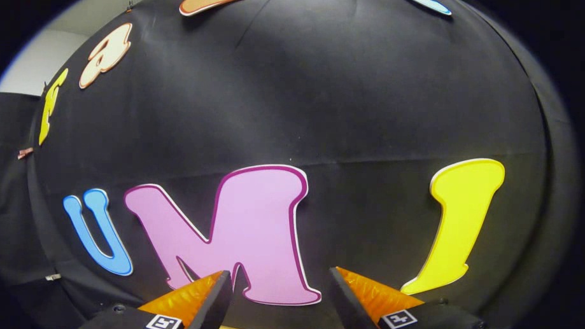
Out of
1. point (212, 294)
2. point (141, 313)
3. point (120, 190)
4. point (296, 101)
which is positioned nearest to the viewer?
point (141, 313)

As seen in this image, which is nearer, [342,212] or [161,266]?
[342,212]

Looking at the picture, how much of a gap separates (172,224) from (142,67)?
35.4cm

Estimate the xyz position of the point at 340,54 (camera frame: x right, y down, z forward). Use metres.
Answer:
(0.068, -0.173, 0.240)

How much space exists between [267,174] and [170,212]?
19.4 cm

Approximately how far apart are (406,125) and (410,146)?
0.105ft

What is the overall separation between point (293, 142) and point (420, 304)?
230mm

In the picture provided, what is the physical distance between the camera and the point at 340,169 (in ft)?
0.83

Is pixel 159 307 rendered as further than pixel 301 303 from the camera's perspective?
No

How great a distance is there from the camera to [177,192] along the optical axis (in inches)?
11.33

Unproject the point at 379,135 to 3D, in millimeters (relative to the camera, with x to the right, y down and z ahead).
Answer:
(110, -43, 242)

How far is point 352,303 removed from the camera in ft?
0.27

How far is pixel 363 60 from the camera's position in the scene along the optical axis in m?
0.24

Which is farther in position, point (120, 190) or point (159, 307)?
point (120, 190)

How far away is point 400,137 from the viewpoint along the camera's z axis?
238 mm

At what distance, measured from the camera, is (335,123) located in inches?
9.77

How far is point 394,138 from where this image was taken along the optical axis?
23.9cm

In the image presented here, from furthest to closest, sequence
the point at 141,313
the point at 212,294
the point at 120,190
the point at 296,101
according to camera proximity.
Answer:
the point at 120,190
the point at 296,101
the point at 212,294
the point at 141,313

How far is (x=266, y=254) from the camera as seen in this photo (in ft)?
0.93

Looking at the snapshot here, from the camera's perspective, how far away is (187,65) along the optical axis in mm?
268

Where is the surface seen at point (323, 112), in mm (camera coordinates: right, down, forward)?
(39, -74, 249)

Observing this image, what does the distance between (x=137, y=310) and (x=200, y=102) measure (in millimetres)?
290

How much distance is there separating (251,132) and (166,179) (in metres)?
0.17
